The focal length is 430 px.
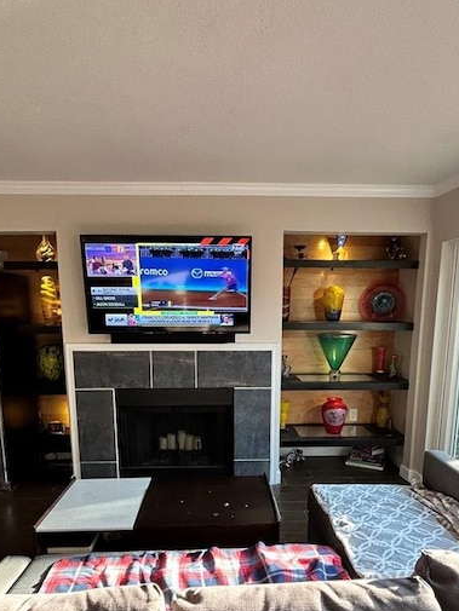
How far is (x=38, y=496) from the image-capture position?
3.34 m

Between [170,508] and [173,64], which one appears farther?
[170,508]

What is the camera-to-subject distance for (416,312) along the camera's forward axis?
12.4 ft

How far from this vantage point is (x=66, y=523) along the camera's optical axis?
6.92ft

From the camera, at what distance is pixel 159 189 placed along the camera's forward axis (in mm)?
3597

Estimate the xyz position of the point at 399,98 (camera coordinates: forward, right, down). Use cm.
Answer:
(212, 76, -89)

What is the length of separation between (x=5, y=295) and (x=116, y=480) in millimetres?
1894

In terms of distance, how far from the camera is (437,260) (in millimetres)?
3543

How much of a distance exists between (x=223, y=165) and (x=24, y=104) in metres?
1.30

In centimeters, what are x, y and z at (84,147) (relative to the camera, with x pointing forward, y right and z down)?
(279, -86, -90)

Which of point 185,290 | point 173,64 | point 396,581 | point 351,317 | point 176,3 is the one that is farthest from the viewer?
point 351,317

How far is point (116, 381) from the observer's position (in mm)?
3480

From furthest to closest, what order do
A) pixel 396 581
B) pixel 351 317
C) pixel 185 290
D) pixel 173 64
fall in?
pixel 351 317, pixel 185 290, pixel 173 64, pixel 396 581

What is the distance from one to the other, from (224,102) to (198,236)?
139cm

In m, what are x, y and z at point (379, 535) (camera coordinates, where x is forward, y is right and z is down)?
(1.86, 0.71, 1.09)

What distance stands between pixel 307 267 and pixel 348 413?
1.48 metres

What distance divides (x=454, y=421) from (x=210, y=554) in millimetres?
2456

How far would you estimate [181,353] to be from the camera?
350 cm

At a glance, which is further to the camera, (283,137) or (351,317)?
(351,317)

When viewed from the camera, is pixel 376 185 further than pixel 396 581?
Yes

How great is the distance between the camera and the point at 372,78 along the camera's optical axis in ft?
6.35

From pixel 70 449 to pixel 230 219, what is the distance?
250 centimetres

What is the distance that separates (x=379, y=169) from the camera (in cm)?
325
